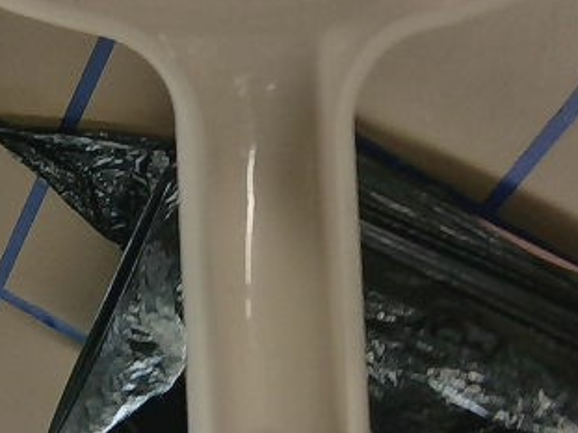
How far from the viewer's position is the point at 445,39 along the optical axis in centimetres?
46.0

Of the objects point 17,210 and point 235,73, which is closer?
point 235,73

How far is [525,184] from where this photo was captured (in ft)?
1.619

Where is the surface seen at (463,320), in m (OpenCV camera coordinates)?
(0.078, 0.047, 0.397)

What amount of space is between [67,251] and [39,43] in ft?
0.476

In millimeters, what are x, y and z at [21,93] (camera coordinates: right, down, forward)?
(-163, -75, 513)

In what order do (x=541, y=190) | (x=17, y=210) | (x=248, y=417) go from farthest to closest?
(x=17, y=210) > (x=541, y=190) > (x=248, y=417)

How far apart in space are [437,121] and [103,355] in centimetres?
22.4

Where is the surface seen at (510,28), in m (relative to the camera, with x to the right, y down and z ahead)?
(0.112, -0.096, 0.452)

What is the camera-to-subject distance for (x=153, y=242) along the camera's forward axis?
0.405 m

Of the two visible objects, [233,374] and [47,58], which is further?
[47,58]

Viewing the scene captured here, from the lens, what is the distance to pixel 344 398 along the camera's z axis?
5.61 inches

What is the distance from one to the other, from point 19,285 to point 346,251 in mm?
485

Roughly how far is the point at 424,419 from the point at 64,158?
0.266 meters

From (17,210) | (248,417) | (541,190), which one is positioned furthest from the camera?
(17,210)

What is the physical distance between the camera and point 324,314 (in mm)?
147

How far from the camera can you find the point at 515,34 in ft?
1.485

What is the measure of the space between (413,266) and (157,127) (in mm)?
181

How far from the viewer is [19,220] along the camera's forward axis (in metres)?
0.561

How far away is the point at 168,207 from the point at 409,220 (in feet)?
0.420

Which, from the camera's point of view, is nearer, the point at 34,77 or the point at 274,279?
the point at 274,279

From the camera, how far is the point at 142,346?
0.444 metres

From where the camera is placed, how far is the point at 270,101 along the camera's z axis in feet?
0.497
